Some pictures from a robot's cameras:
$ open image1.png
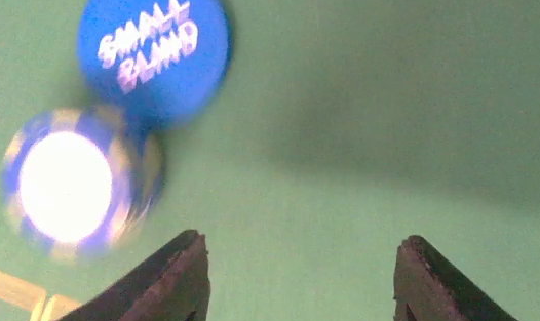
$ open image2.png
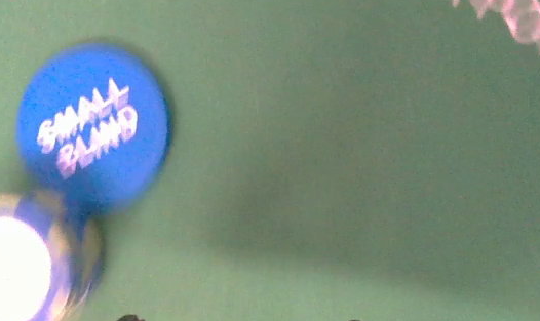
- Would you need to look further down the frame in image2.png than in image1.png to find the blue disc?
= yes
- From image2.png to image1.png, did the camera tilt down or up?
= down
